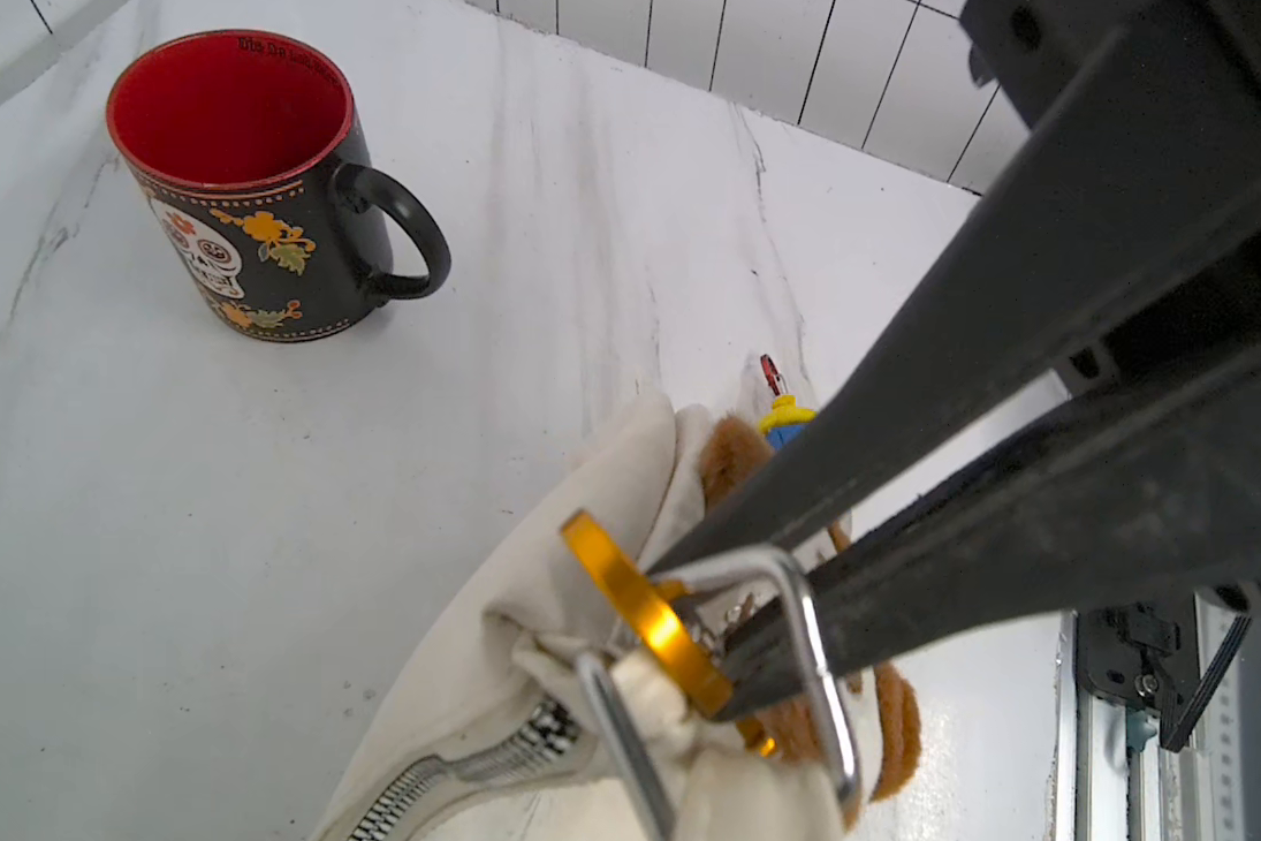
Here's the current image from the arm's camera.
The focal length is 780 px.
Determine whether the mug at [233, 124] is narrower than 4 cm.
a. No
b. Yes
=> a.
